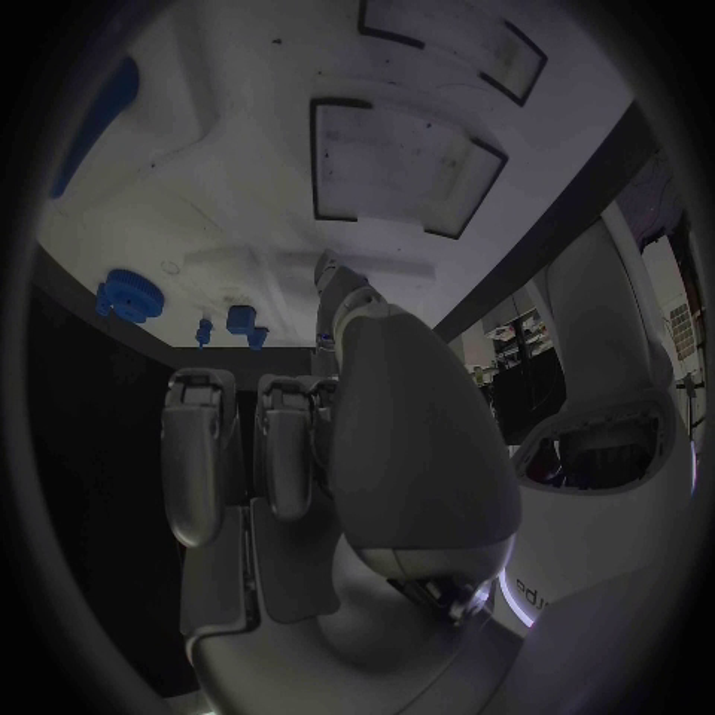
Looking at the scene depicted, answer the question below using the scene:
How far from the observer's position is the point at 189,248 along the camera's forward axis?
0.097 meters

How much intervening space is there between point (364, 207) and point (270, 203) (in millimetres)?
49

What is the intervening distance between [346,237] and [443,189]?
0.058 meters

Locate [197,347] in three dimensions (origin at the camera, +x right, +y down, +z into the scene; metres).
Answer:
(-0.245, -0.012, 0.258)

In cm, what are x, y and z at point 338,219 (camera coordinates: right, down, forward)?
(-0.6, -4.5, 7.5)

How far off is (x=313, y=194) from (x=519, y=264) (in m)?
0.162

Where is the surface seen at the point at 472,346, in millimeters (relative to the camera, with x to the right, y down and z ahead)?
(981, -70, 1462)

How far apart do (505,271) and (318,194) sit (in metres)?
0.157

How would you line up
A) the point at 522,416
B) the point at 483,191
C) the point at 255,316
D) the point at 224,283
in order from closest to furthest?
1. the point at 483,191
2. the point at 224,283
3. the point at 255,316
4. the point at 522,416

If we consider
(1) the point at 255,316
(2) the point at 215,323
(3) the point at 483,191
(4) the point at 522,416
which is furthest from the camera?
(4) the point at 522,416

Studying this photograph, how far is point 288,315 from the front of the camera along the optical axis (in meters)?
0.178

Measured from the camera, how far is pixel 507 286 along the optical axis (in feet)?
0.503

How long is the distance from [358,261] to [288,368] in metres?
0.294

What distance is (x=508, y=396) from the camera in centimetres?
90.7

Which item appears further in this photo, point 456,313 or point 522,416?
point 522,416

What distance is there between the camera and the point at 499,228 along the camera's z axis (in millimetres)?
95

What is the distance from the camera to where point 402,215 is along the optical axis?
7.5 cm

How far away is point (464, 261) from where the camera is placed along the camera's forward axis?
125 millimetres

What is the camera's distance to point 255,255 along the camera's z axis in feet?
0.376

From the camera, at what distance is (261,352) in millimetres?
288

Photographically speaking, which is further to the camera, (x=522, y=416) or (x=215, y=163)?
(x=522, y=416)

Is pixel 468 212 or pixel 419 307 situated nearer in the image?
pixel 468 212
